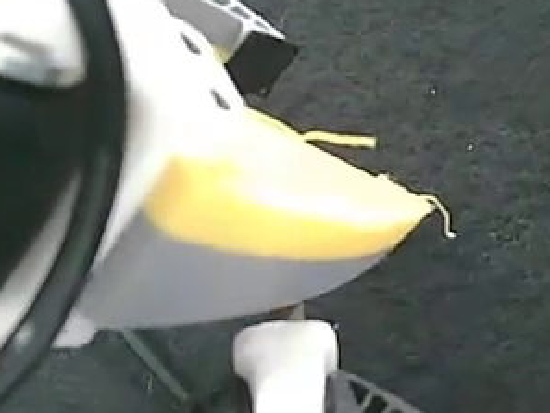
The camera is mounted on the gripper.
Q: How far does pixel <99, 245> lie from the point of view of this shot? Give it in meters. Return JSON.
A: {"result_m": 0.09}
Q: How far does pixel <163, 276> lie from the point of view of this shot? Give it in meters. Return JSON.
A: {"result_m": 0.10}
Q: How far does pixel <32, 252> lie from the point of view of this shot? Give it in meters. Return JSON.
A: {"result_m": 0.09}
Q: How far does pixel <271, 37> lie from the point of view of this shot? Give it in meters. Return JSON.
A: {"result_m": 0.15}
